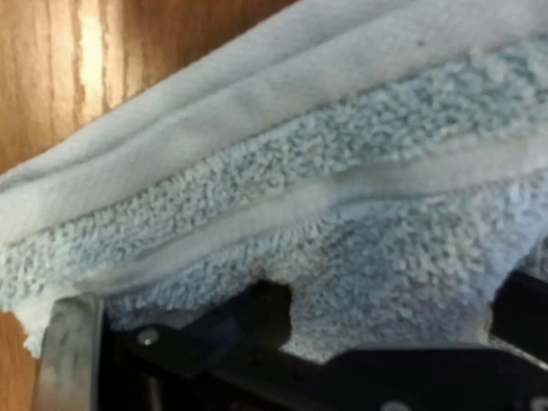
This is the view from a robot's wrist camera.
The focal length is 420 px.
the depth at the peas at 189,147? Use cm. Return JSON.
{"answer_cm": null}
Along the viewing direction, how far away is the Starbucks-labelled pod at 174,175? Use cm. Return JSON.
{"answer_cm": null}
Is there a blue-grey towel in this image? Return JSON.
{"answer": true}
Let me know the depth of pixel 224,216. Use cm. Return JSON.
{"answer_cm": 11.9}
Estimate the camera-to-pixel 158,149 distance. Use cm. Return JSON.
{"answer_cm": 11.2}
